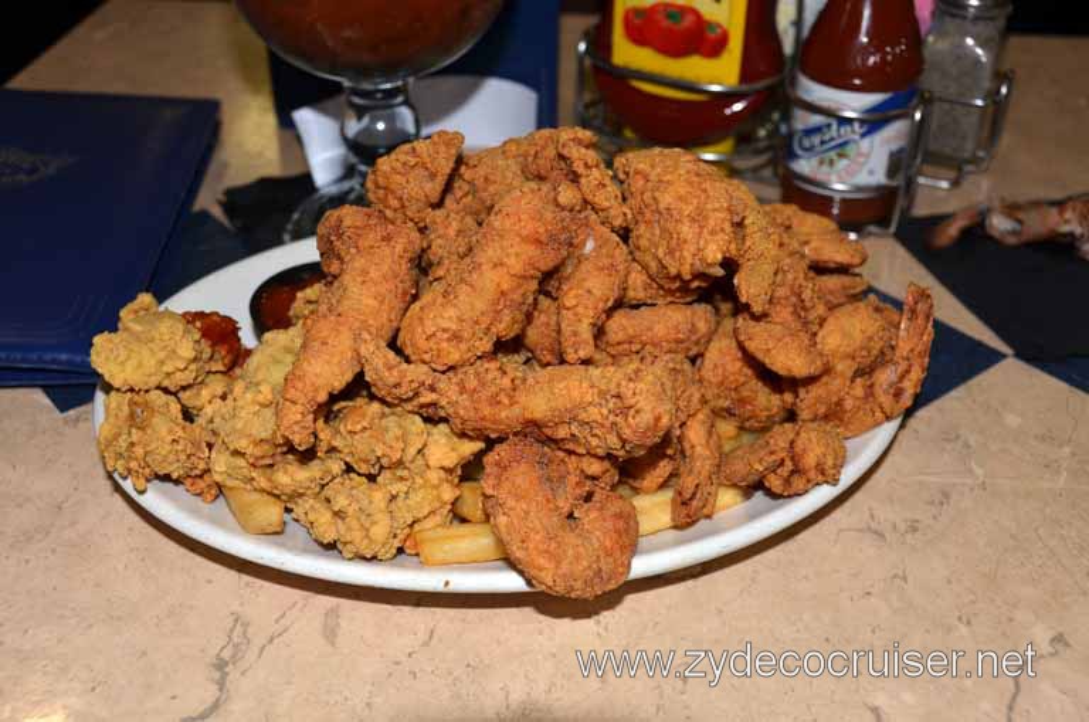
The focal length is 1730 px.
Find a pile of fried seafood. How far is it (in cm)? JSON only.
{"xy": [529, 355], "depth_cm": 69.1}
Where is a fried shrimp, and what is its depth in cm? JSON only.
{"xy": [348, 308], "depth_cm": 64.9}
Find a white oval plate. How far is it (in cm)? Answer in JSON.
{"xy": [411, 569], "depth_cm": 61.5}
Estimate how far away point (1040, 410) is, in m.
0.775
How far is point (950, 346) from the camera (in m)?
0.817
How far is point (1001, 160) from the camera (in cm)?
102.9
